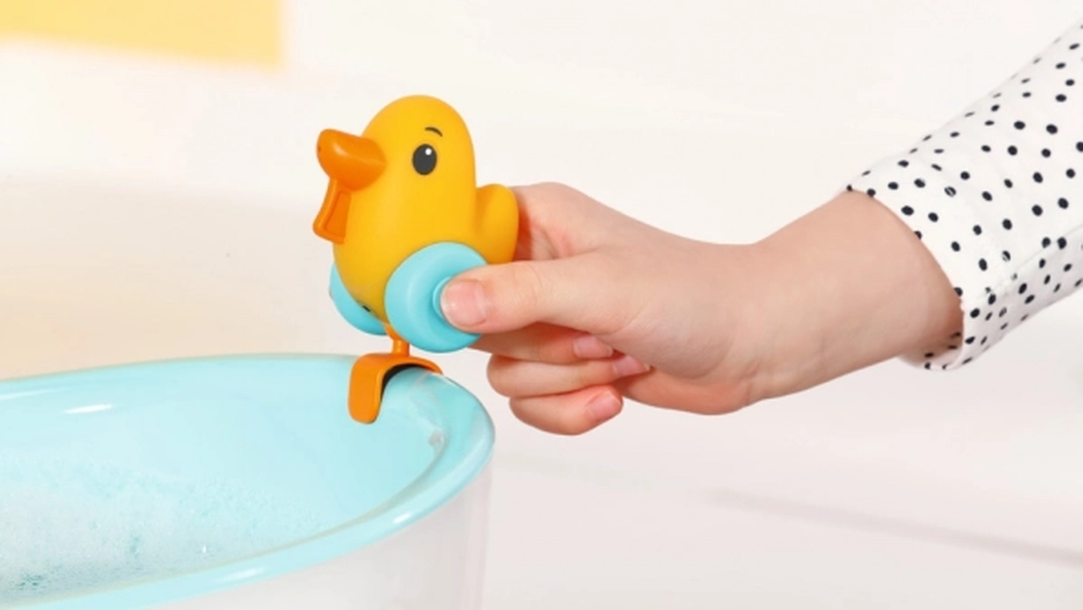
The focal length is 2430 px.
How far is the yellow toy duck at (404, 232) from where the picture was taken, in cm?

63.7 cm

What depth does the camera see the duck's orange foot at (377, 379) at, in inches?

25.6 in

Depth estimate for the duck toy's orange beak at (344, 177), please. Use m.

0.636 m

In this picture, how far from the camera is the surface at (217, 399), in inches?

26.5 in

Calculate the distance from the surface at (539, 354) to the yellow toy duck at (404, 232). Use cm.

8.1 cm

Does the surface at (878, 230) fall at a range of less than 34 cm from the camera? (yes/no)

No

